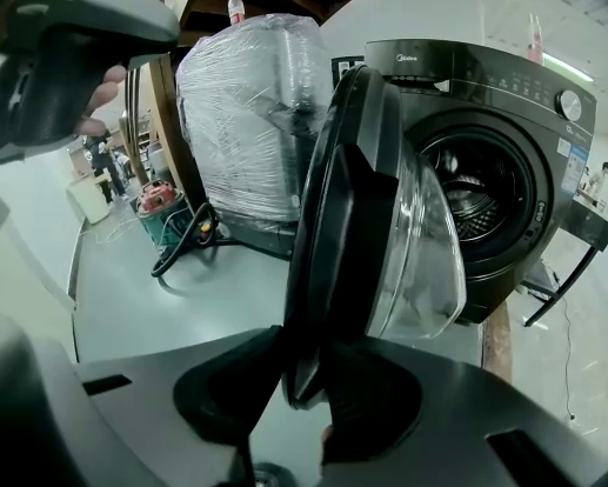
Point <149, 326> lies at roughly 26 in from the camera.
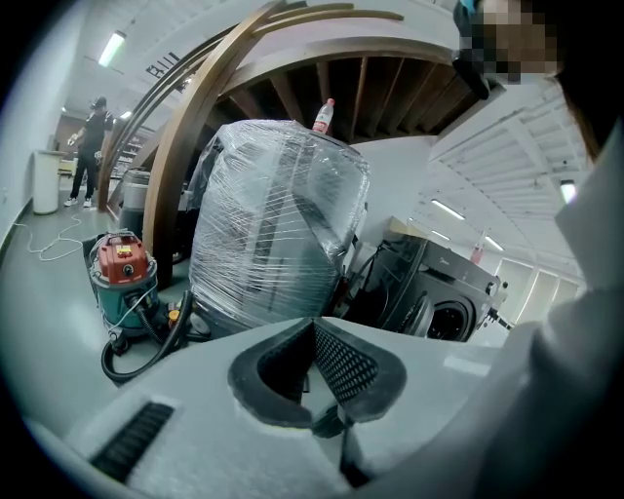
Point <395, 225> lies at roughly 68 in from the camera.
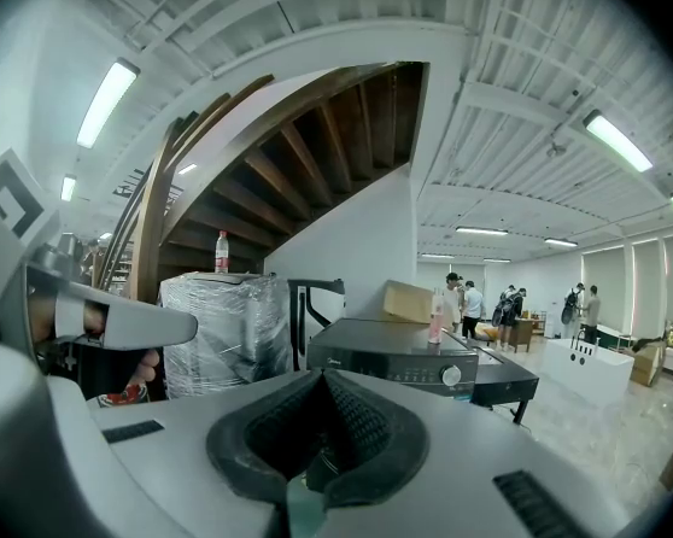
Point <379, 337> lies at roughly 28 in from the camera.
